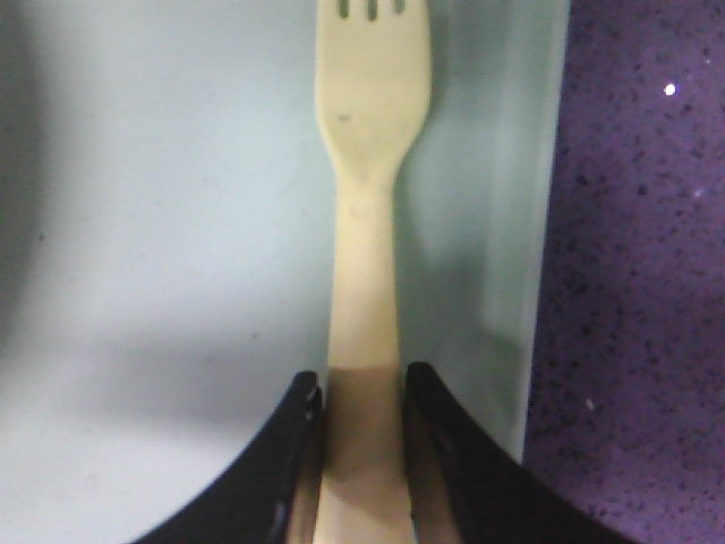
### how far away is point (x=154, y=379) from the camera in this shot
About 13.1 cm.

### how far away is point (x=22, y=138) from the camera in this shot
About 12.5 cm.

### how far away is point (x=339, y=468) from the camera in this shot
About 7.7 cm.

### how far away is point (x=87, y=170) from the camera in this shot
About 12.6 cm.

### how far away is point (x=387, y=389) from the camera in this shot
About 10.7 cm.

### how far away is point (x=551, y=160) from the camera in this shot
About 13.0 cm.

